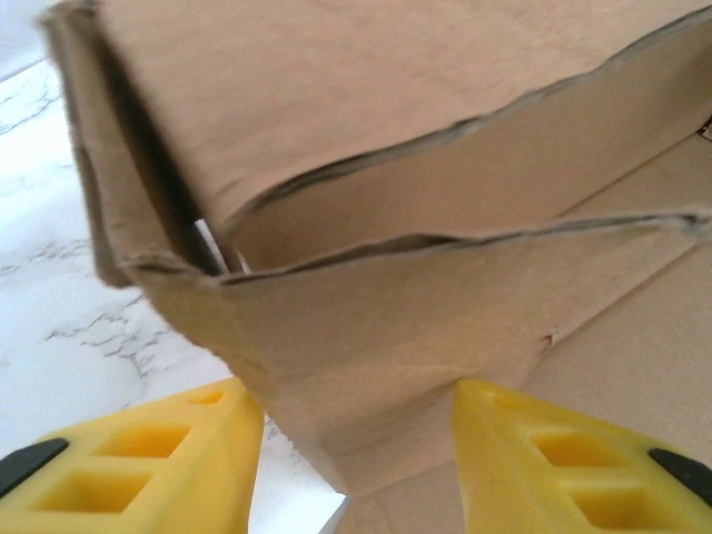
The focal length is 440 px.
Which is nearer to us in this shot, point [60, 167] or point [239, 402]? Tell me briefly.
Looks like point [239, 402].
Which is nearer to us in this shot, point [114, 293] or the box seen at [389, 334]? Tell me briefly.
Looks like the box seen at [389, 334].
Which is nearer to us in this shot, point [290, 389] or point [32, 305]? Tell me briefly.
Looks like point [290, 389].
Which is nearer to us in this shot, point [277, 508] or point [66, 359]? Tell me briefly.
Looks like point [277, 508].
